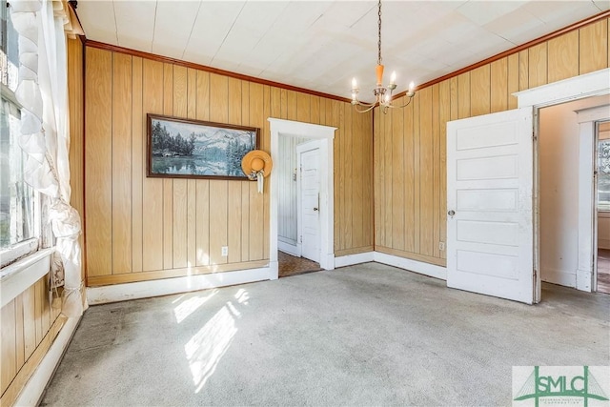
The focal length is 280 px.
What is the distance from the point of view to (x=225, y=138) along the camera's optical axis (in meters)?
3.47

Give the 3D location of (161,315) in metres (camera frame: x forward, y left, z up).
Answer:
(2.60, 1.33, -1.04)

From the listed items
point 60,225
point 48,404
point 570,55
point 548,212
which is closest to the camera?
point 48,404

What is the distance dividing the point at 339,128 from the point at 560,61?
102 inches

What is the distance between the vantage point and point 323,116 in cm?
430

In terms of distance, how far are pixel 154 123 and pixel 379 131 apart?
3320mm

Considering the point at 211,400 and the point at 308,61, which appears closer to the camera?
the point at 211,400

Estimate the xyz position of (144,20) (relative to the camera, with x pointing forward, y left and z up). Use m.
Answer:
(2.49, 1.42, 1.62)

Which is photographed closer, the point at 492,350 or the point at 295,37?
the point at 492,350

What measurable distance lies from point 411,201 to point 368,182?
0.83 m

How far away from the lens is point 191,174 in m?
3.28

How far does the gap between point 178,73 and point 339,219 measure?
2.92 m

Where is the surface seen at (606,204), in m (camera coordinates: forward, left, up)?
(5.81, -6.22, -0.02)

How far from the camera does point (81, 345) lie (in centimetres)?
209

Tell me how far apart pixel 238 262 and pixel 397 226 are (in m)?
2.47

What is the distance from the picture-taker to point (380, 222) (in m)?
4.71

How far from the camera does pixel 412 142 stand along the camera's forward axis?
416cm

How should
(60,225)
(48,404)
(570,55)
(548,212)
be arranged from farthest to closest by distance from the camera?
(548,212) > (570,55) > (60,225) > (48,404)

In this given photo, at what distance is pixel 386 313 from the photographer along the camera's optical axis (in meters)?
2.68

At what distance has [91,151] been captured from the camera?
9.30 feet

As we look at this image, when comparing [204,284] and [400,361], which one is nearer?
[400,361]

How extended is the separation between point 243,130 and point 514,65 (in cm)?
316

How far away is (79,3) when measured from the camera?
7.41 feet
